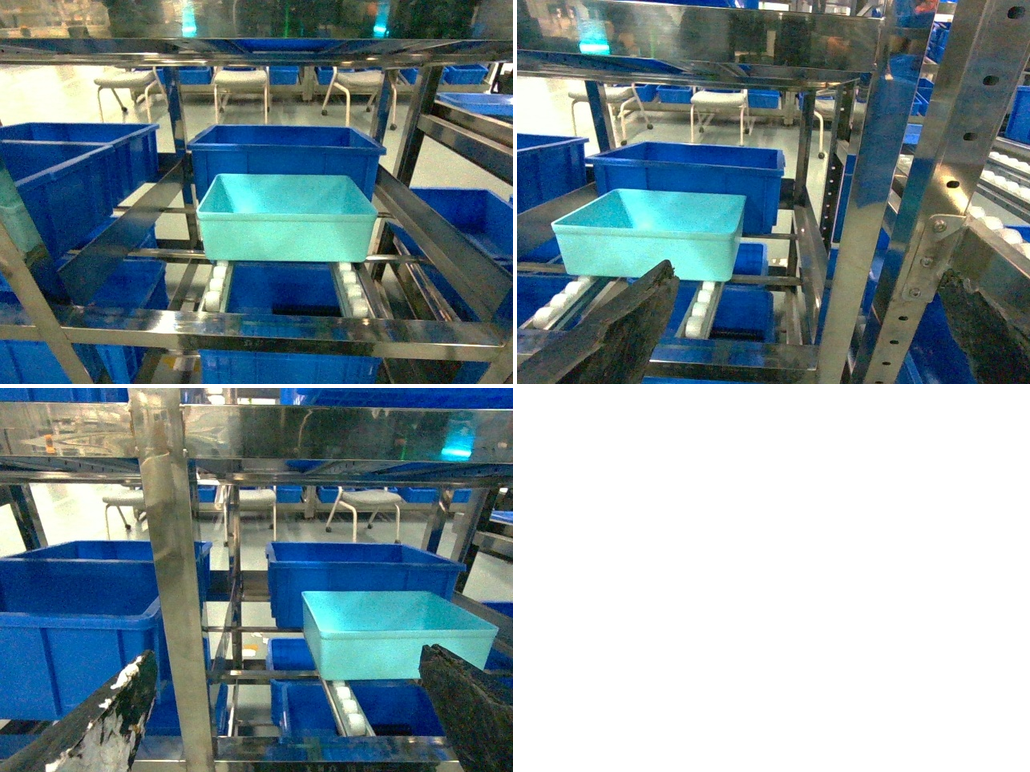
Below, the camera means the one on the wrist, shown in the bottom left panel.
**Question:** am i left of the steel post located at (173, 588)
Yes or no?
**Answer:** no

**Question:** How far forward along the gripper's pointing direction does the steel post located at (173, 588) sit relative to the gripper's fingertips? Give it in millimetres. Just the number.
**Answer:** 177

